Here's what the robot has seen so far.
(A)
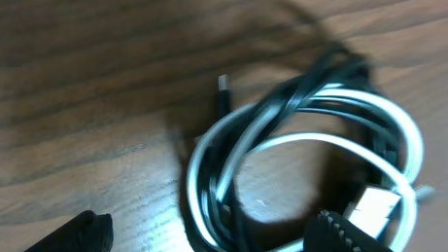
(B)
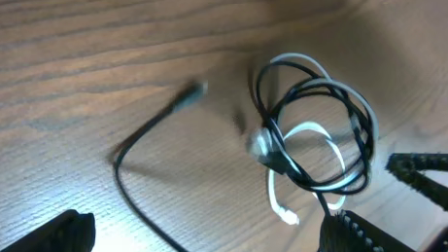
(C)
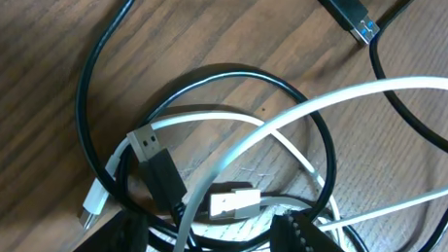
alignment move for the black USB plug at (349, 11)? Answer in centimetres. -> 7.6 cm to the right, then 4.9 cm up
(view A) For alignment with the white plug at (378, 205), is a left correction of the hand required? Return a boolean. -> False
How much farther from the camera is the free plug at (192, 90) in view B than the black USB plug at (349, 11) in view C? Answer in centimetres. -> 10.3 cm
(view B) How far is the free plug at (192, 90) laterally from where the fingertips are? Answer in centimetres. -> 1.5 cm to the left
